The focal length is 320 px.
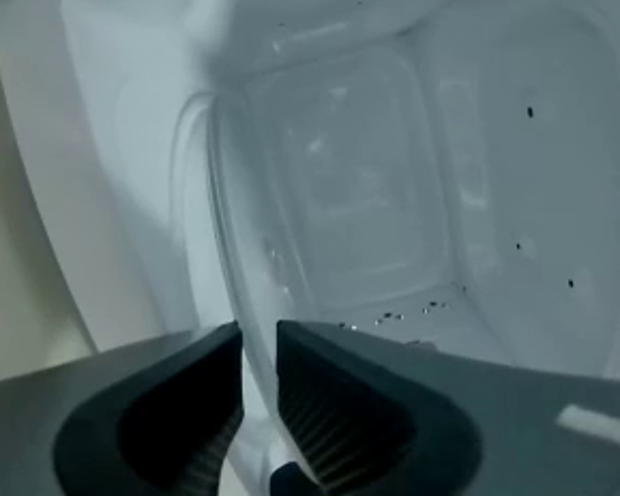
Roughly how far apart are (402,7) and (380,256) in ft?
0.815

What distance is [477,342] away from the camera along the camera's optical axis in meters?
0.291

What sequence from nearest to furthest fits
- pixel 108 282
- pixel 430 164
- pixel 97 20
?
pixel 97 20, pixel 108 282, pixel 430 164

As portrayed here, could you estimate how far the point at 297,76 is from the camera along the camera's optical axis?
0.954 ft

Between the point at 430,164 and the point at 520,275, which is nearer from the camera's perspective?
the point at 520,275

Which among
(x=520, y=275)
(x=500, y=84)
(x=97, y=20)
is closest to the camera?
(x=97, y=20)

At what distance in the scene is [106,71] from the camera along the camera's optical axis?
0.236 feet

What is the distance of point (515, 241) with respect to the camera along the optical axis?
0.251 m

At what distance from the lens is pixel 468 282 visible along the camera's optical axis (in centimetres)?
33.7

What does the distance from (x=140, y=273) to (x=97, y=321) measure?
0.078 feet

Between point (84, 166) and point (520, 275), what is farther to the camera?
point (520, 275)

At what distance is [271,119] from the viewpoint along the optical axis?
309 millimetres

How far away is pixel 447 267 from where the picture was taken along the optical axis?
0.360 metres

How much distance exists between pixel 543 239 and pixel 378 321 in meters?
0.189

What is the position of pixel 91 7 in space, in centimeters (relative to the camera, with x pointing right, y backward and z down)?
(-5.6, -5.7, -6.0)

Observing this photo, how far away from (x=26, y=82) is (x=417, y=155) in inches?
12.83

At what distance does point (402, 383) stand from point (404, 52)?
305 millimetres

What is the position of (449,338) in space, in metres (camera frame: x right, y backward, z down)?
(0.132, -0.307, 0.088)

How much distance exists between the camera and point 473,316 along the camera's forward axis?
32.2 cm

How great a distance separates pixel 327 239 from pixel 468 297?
16.3cm

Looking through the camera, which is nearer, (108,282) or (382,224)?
(108,282)

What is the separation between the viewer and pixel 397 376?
0.075 metres

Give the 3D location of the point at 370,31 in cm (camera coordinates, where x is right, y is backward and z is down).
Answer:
(5.9, -24.6, -18.9)
